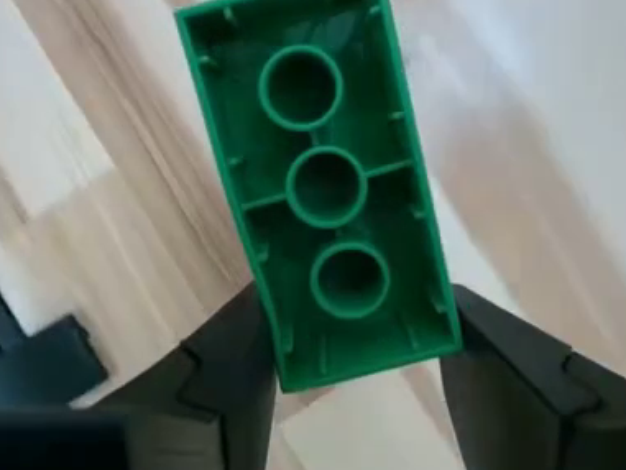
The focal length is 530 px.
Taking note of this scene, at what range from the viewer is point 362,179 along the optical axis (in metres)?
0.080

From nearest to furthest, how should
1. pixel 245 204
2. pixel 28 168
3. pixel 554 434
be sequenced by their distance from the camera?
pixel 554 434, pixel 245 204, pixel 28 168

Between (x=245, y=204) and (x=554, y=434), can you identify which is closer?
(x=554, y=434)

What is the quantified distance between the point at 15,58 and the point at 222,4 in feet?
0.432

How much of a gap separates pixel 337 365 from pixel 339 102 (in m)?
0.043

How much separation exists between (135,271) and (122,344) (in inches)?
0.94

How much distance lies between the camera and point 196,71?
0.259 ft

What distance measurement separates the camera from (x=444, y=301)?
0.285 ft

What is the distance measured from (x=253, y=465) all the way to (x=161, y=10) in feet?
0.493

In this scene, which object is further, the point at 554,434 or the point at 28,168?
the point at 28,168

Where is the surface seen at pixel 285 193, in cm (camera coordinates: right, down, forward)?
(-0.5, -0.7, 8.8)

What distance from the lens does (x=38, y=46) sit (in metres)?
0.174

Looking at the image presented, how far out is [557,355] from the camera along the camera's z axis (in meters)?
0.074

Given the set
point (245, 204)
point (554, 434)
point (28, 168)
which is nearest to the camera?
point (554, 434)

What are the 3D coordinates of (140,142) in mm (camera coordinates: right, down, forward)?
(-57, -31, 175)

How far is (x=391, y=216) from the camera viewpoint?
0.090 metres

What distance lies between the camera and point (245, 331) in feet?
0.267

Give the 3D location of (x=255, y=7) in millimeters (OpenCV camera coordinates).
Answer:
(-9, -35, 80)

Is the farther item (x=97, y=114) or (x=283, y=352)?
(x=97, y=114)

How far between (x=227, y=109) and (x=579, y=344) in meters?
0.147

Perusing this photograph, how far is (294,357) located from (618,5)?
168 millimetres

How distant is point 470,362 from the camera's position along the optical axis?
8.6 cm

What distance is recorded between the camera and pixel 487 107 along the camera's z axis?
0.579ft
